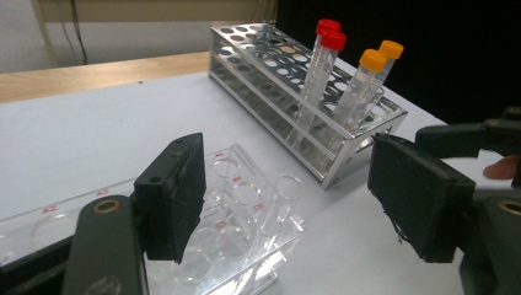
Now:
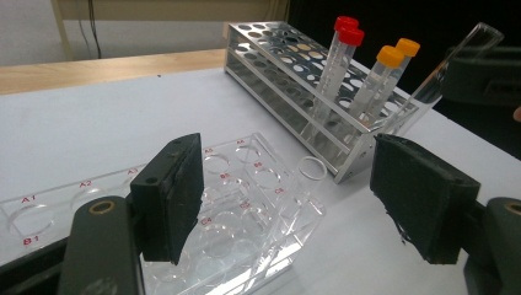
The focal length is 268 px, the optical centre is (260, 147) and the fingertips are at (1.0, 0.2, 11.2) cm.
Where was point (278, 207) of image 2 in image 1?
[257, 223]
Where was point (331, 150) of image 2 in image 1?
[317, 155]
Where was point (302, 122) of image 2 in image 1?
[288, 127]
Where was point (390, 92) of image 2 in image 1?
[374, 96]
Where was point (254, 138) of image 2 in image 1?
[234, 150]
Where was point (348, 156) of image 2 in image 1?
[333, 162]
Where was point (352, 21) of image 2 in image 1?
[333, 24]
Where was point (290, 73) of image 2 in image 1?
[273, 77]
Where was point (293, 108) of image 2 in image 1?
[277, 114]
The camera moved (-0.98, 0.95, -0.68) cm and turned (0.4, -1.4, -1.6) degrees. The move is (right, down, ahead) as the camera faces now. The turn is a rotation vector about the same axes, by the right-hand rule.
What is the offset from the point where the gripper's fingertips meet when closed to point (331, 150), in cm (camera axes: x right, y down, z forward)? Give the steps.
In image 1: (317, 155)
Lens distortion: small
Corrected for the turn = (317, 155) rotated by (-0.4, 1.4, 1.6) degrees = (324, 159)
Disparity in y = 159 - 150 = 9 px, too small to triangulate
Depth by eye ≈ 28.1 cm
Right of the camera = (x - centre x) × depth / focal length = (331 - 260) × 28.1 / 268 = 7.4 cm
Down from the camera = (y - centre y) × depth / focal length = (150 - 147) × 28.1 / 268 = 0.3 cm
Offset = (right, down, depth) - fingertips = (7.4, 0.3, 28.1) - (1.0, 0.2, 11.2) = (6.4, 0.1, 16.9) cm
If I closed now, would that point be between the fingertips? no
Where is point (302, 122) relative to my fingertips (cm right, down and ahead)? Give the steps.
In image 1: (288, 127)
Lens distortion: small
Corrected for the turn = (288, 127) rotated by (-0.4, 1.4, 1.6) degrees = (295, 130)
Disparity in y = 130 - 122 = 8 px, too small to triangulate
Depth by eye ≈ 30.7 cm
Right of the camera = (x - centre x) × depth / focal length = (302 - 260) × 30.7 / 268 = 4.8 cm
Down from the camera = (y - centre y) × depth / focal length = (122 - 147) × 30.7 / 268 = -2.9 cm
Offset = (right, down, depth) - fingertips = (4.8, -2.9, 30.7) - (1.0, 0.2, 11.2) = (3.8, -3.1, 19.5) cm
If I closed now, would that point be between the fingertips? no
